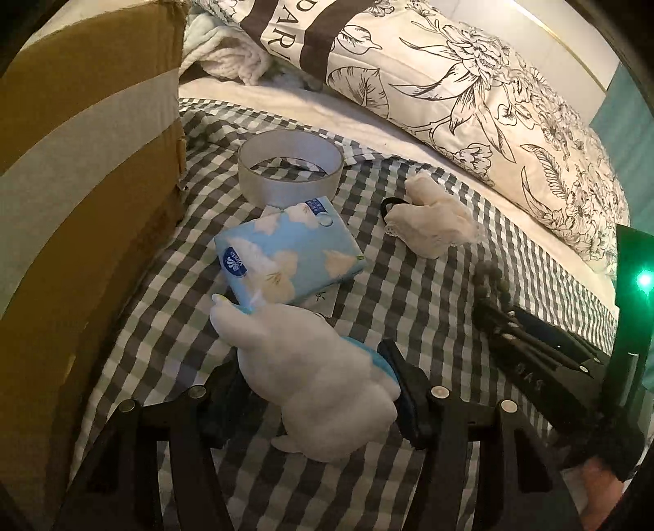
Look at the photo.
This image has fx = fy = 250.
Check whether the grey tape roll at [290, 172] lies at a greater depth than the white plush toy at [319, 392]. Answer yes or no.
Yes.

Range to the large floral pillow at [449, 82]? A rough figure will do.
Approximately 7 inches.

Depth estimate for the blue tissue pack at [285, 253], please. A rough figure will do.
Approximately 5 inches.

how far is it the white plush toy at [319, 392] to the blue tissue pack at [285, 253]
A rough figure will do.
Approximately 3 inches.

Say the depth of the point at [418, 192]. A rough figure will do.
Approximately 7 inches.

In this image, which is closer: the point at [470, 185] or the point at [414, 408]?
The point at [414, 408].

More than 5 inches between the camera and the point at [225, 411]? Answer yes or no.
No.

